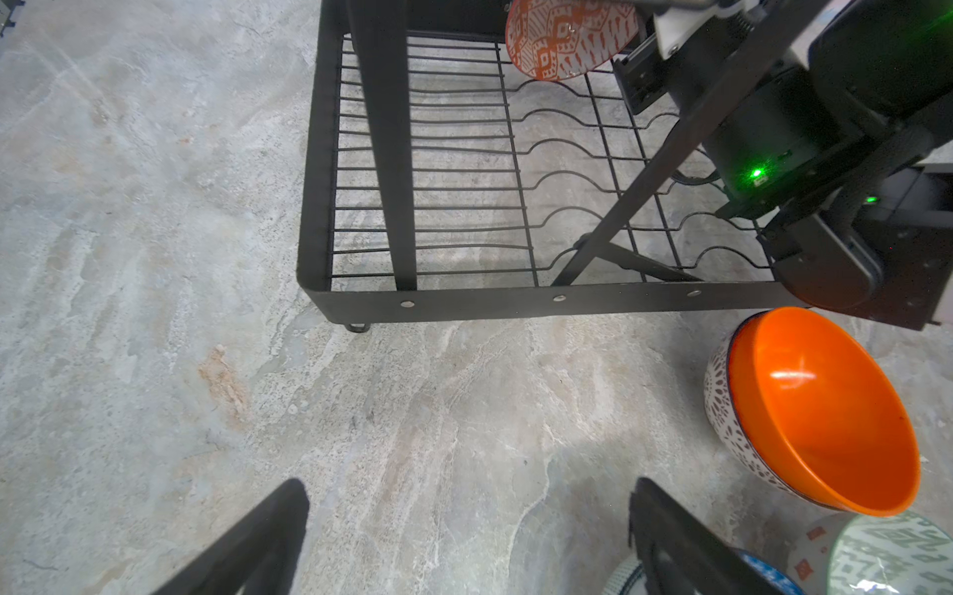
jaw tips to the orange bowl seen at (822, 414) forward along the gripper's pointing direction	11 cm.
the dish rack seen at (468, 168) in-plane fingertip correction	Right: 0 cm, then up: 6 cm.
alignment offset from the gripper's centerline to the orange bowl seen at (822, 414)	Right: 25 cm, then down: 8 cm.
